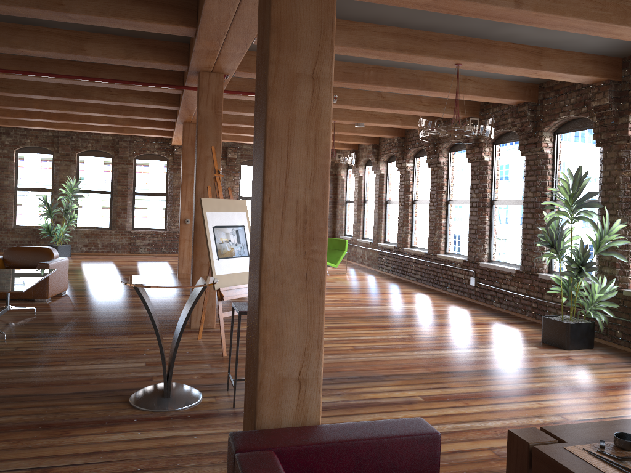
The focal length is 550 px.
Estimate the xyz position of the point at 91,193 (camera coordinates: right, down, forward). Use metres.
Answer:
(-6.12, -0.50, 14.93)

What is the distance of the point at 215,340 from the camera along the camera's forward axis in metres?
6.04

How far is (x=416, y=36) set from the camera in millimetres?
5660

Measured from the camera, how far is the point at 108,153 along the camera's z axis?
14889mm

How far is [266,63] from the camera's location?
7.50 ft

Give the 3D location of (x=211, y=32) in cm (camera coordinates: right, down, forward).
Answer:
(-96, -164, 503)

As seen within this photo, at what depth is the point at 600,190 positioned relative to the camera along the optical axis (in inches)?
265

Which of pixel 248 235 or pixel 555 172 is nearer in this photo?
pixel 248 235

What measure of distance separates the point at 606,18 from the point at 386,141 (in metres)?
8.48

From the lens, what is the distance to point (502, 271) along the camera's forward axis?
8.53 m

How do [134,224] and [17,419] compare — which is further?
[134,224]

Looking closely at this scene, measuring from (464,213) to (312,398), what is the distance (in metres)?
8.15

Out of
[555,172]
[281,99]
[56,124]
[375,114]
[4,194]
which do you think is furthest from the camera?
[4,194]

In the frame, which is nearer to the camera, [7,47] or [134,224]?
[7,47]

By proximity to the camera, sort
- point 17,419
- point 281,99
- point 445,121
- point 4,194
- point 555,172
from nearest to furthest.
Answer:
point 281,99, point 17,419, point 445,121, point 555,172, point 4,194

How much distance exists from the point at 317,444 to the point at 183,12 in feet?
13.7

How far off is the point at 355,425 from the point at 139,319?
207 inches

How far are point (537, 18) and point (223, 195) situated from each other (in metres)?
12.2

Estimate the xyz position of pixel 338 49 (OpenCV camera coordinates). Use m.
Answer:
(0.23, -1.64, 5.55)

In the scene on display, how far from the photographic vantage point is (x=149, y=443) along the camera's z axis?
3404 mm

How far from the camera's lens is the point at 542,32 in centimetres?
561

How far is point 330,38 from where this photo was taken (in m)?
2.34

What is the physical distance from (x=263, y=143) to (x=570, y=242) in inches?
249
